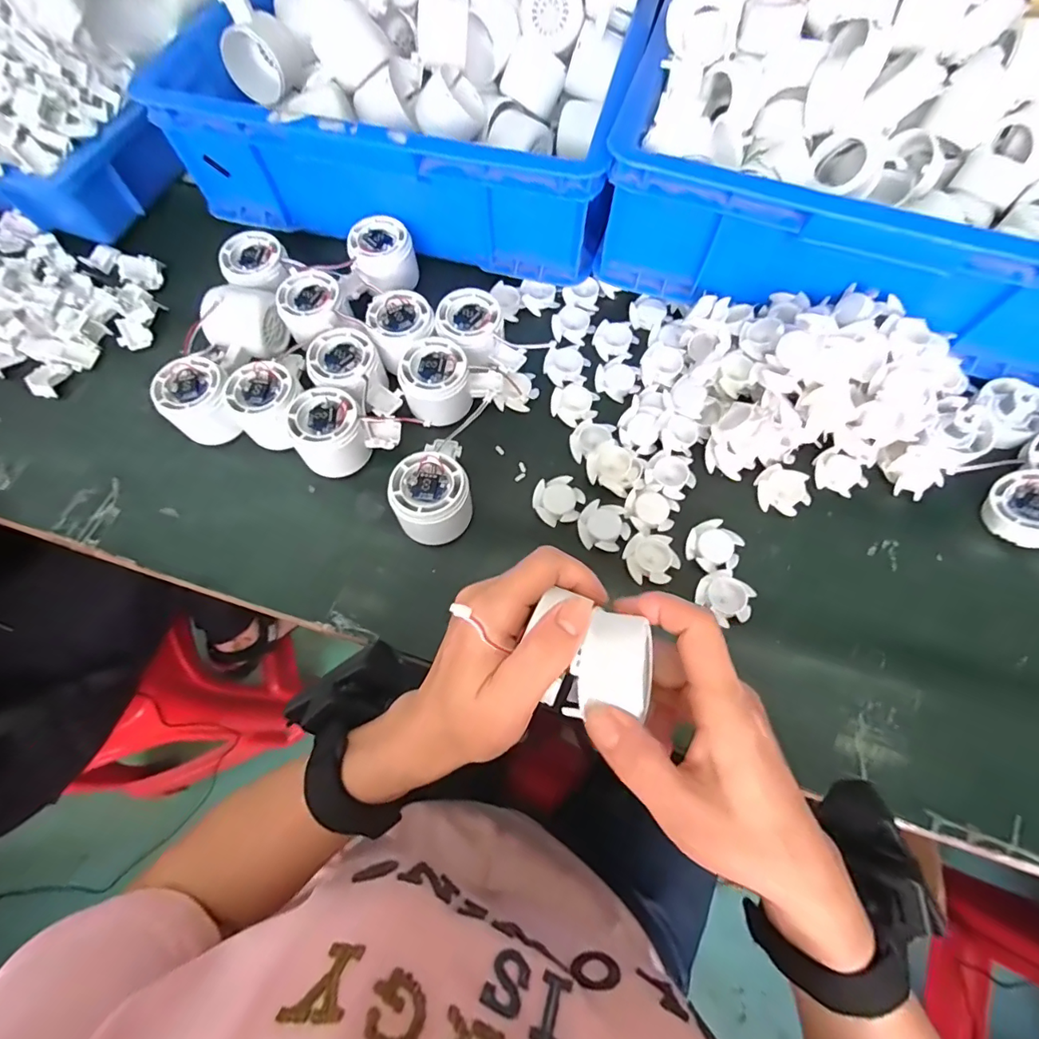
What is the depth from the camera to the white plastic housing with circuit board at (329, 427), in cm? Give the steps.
Opposite edges: (330, 387), (330, 479)
True size parallel to the image plane ≈ 7.5 cm
Size in pixels = 479 − 387 = 92 px
Focal length ≈ 500 px
Depth = focal length × true size ÷ size in pixels = 500 × 7.5 ÷ 92 = 40.8 cm
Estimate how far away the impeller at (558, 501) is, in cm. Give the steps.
Opposite edges: (531, 501), (585, 501)
True size parallel to the image plane ≈ 4.4 cm
Size in pixels = 585 − 531 = 54 px
Depth = focal length × true size ÷ size in pixels = 500 × 4.4 ÷ 54 = 40.7 cm
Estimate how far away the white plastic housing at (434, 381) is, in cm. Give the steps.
Opposite edges: (435, 335), (435, 427)
True size parallel to the image plane ≈ 7.8 cm
Size in pixels = 427 − 335 = 92 px
Depth = focal length × true size ÷ size in pixels = 500 × 7.8 ÷ 92 = 42.4 cm
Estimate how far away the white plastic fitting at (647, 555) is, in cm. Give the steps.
Opposite edges: (622, 559), (679, 559)
True size parallel to the image plane ≈ 4.4 cm
Size in pixels = 679 − 622 = 57 px
Depth = focal length × true size ÷ size in pixels = 500 × 4.4 ÷ 57 = 38.6 cm
